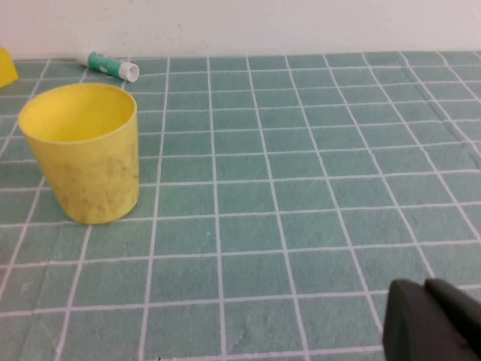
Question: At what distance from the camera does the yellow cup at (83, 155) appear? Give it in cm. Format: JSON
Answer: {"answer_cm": 29}

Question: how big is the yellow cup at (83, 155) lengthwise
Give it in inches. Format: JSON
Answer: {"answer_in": 4}

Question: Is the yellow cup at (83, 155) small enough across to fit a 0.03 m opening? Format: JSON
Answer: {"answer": false}

